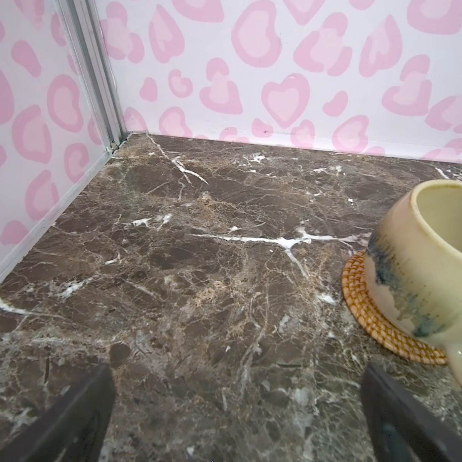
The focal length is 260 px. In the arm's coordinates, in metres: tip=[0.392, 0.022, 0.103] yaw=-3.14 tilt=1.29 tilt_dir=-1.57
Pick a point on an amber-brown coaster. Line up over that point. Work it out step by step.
Amber-brown coaster: at (410, 349)
Where the gripper would land: (228, 441)
Offset right in the image ≈ 0.137 m
Offset up in the image ≈ 0.051 m
Image right, in the arm's axes = (cos(yaw), sin(yaw)) = (cos(-3.14), sin(-3.14)) = (-1.000, -0.002)
Image up, in the arm's axes = (-sin(yaw), cos(yaw)) = (0.002, -1.000)
Move = offset right · image right + offset up · image up = 0.137 · (-1.000, -0.002) + 0.051 · (0.002, -1.000) = (-0.137, -0.051) m
New position = tip + move = (0.392, 0.022) + (-0.137, -0.051) = (0.255, -0.029) m
Length of the move = √((-0.137)² + (-0.051)²) = 0.146 m
Lined up before the move (within 0.02 m)? 0.146 ≥ 0.02, so no
